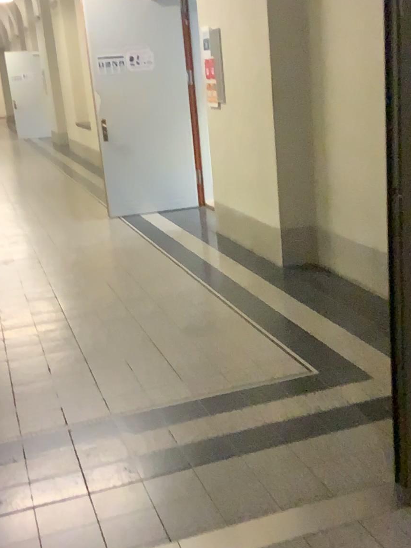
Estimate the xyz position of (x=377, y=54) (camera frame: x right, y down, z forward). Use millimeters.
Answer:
(1038, -1323, 4524)

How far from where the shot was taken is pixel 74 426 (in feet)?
11.2

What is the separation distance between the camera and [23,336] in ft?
15.3

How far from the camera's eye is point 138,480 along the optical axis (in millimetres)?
2914

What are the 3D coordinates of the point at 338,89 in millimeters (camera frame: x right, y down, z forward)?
(868, -1200, 4912)

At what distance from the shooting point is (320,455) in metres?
2.97

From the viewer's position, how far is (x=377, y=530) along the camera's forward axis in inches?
97.0

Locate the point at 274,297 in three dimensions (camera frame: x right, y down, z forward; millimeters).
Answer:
(449, 155, 4951)

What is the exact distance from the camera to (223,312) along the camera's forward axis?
4.75 meters

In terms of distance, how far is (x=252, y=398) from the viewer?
356 centimetres

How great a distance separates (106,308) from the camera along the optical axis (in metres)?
5.01

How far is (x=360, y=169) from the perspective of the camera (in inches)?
190

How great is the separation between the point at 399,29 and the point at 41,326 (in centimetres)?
326
